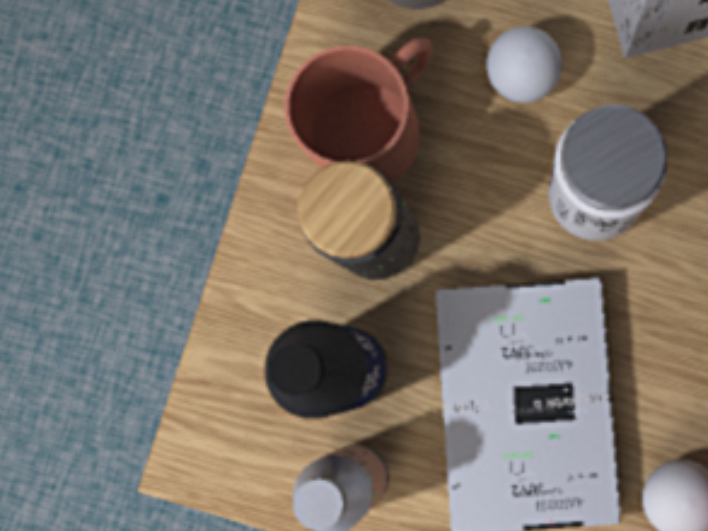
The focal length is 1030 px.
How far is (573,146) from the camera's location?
638mm

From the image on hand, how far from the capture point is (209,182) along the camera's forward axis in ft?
4.88

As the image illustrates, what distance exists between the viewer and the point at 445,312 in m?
0.76

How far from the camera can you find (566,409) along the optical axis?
28.98 inches

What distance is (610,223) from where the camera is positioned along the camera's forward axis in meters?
0.67

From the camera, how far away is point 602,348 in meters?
0.74

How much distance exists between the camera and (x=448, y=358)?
2.470 ft
